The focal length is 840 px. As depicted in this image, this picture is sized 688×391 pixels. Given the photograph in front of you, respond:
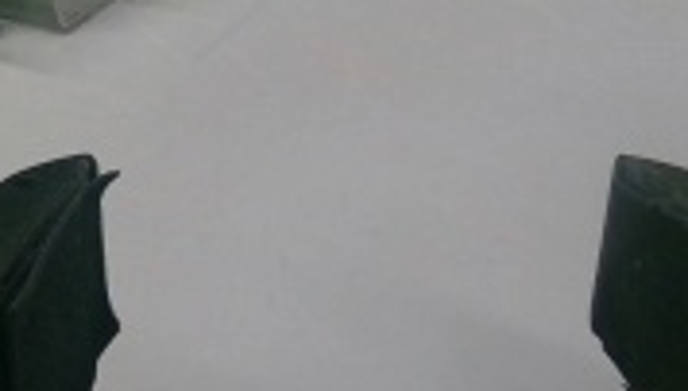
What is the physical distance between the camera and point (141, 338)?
6.74 inches

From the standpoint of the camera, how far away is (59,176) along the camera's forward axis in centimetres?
9.0

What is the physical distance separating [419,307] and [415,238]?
0.80 inches

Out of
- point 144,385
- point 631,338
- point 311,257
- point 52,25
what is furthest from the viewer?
point 52,25

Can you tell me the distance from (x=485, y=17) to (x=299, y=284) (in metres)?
0.12

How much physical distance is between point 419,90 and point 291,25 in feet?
0.19

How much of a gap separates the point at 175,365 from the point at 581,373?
0.08m

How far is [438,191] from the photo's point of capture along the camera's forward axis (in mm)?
200

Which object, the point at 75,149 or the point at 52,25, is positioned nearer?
the point at 75,149

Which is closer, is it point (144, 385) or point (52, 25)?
point (144, 385)

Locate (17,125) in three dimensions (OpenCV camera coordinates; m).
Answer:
(-0.095, -0.020, 0.237)

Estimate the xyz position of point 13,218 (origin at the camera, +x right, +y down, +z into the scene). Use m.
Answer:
(-0.033, 0.002, 0.081)

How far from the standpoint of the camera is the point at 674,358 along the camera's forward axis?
9.0 centimetres

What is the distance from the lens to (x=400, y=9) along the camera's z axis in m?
0.27

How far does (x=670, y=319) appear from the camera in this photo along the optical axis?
9.1 cm

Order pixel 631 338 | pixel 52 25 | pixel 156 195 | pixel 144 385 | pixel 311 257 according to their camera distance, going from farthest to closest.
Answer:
pixel 52 25
pixel 156 195
pixel 311 257
pixel 144 385
pixel 631 338

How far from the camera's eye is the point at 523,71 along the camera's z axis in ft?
0.78

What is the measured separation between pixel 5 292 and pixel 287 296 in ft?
0.36

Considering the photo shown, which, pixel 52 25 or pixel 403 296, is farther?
pixel 52 25

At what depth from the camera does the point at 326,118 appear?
0.23m

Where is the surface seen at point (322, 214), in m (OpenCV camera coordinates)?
(-0.005, 0.004, 0.196)

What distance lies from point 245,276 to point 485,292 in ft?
0.17

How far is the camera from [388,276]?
0.590 feet
